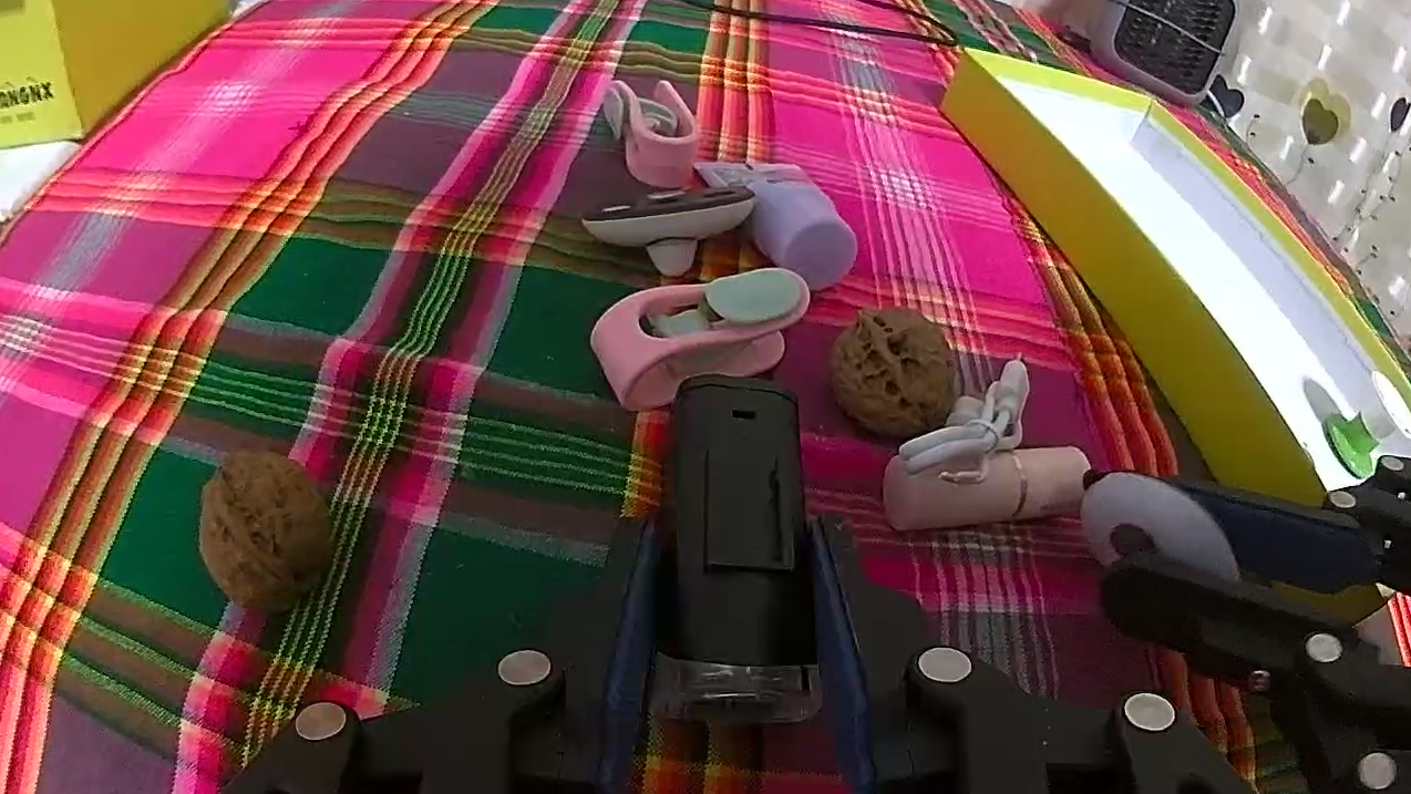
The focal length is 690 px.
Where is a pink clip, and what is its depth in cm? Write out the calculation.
Pixel: (691, 347)
Opposite edges: (600, 366), (810, 296)
Size in the image = √((810 - 600)² + (366 - 296)²) = 221 px
Actual size ≈ 5.0 cm
Distance = focal length · actual size / size in the image = 690 · 5.0 / 221 = 15.6 cm
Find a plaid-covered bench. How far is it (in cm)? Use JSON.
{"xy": [309, 297], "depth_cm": 15.5}
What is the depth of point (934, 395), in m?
0.146
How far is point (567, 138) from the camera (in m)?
0.222
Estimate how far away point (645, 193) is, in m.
0.208
